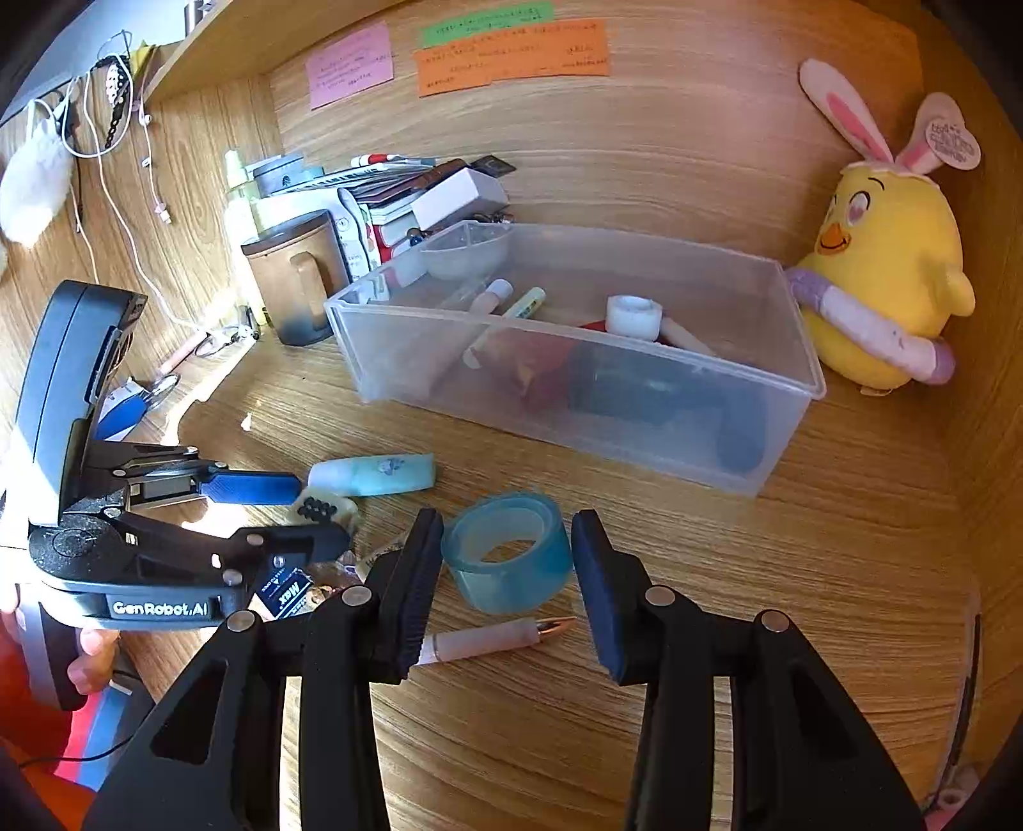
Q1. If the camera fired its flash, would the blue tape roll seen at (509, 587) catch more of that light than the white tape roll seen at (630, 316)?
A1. yes

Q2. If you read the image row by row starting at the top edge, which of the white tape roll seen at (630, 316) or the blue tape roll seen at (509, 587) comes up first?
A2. the white tape roll

